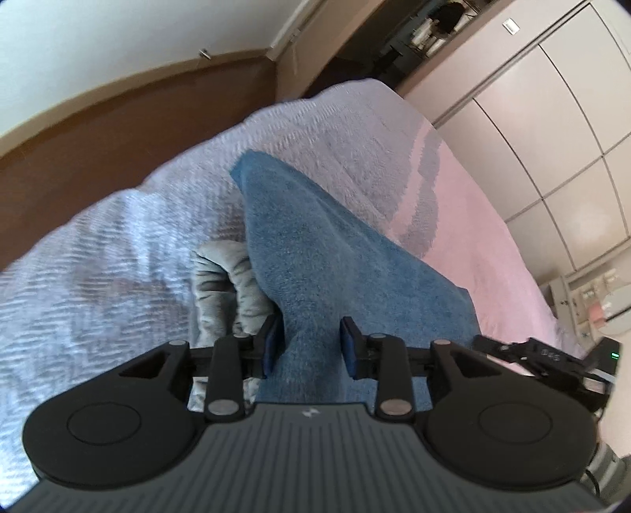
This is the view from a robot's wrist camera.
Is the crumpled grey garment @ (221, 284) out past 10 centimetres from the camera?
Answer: yes
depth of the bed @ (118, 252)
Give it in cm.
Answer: Depth: 19.8 centimetres.
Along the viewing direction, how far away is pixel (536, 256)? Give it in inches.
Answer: The depth is 71.2 inches.
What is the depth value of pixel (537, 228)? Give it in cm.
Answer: Roughly 169.4 centimetres from the viewpoint.
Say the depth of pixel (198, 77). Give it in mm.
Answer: 1271 millimetres from the camera.
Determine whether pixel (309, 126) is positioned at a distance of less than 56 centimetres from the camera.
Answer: yes
